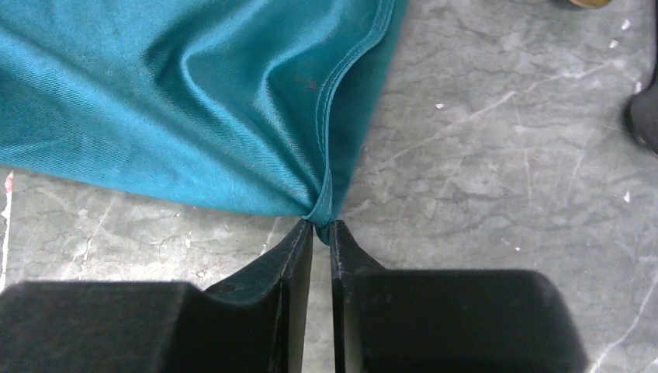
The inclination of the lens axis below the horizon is 83°.
